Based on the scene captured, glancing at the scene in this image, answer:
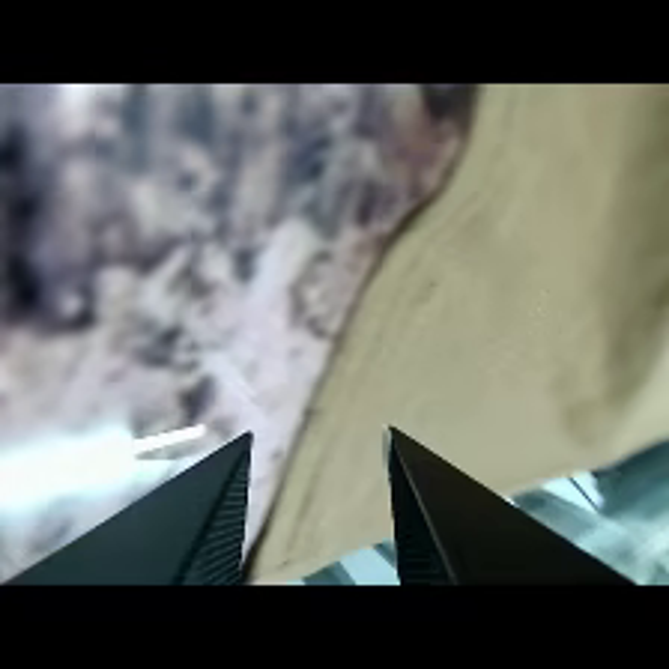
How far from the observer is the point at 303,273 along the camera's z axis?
0.200 meters

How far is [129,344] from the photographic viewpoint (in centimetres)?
17.8

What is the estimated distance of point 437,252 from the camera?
0.757ft

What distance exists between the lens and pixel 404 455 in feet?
0.492

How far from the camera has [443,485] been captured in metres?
0.134

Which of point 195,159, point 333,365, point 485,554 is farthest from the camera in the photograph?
point 333,365

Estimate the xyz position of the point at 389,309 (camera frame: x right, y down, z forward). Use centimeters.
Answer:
(2.5, -1.2, 23.3)

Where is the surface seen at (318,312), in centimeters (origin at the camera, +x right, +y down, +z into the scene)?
(0.2, -1.0, 21.3)

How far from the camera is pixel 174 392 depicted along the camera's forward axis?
0.647 ft

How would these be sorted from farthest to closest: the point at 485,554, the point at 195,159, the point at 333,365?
the point at 333,365
the point at 195,159
the point at 485,554

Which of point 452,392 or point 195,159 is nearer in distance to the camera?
point 195,159

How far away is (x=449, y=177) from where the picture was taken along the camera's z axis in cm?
21.4

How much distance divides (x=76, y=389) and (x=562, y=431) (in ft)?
0.902

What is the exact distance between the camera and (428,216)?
0.218 metres

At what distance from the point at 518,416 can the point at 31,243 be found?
247mm

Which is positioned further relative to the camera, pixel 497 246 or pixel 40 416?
pixel 497 246

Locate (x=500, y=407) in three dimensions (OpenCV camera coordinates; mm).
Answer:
(83, 28, 317)

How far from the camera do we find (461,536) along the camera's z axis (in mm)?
118

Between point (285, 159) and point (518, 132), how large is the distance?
3.39 inches

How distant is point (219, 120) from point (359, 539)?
0.207 meters

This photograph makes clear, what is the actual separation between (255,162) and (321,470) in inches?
5.14

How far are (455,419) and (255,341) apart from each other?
12.7 cm

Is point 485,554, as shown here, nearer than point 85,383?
Yes
